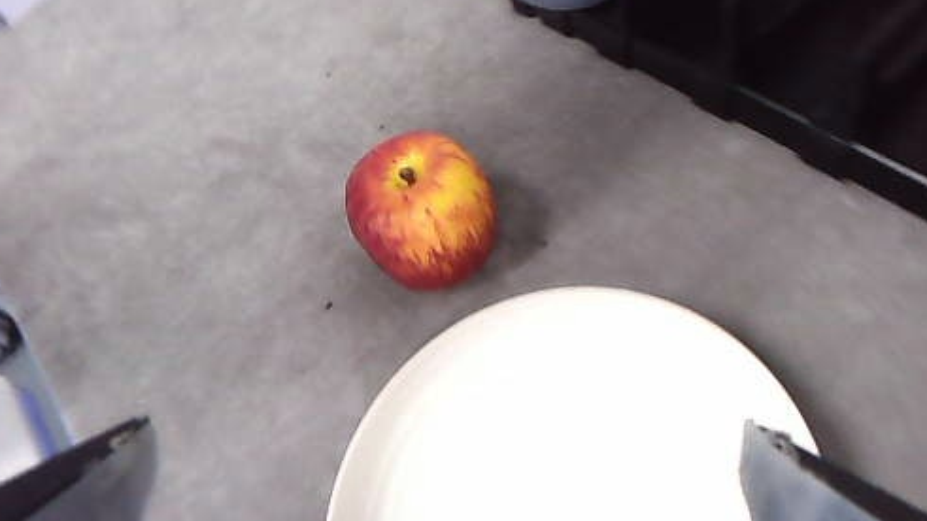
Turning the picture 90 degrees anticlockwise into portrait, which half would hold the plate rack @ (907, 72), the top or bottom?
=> top
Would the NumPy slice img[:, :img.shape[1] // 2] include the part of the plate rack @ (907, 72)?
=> no
